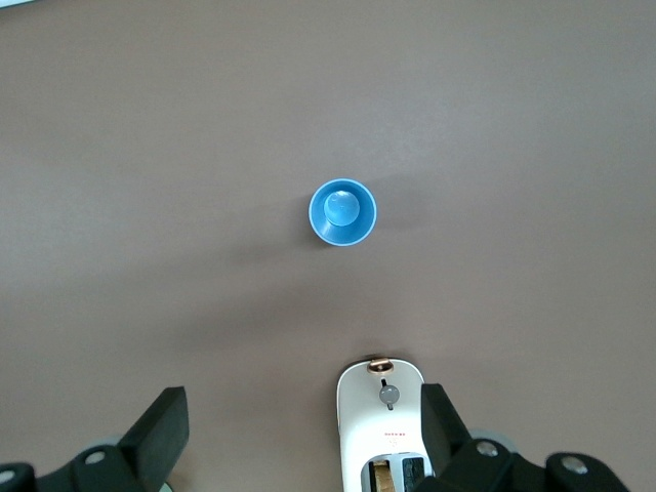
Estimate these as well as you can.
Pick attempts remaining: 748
### Tell me the distance from the viewpoint to point column 497, row 173. Roughly is fine.
57 cm

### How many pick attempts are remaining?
748 pick attempts

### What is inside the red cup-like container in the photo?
The round container is blue rather than red, and it appears to be empty.

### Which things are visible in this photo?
Blue round container, white slotted object, black gripper fingers, greyish surface

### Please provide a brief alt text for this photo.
Robot gripper above a sparsely occupied surface

### Depth check: is the toaster located at column 381, row 431 in front of point column 632, row 369 from the camera's point of view?
yes

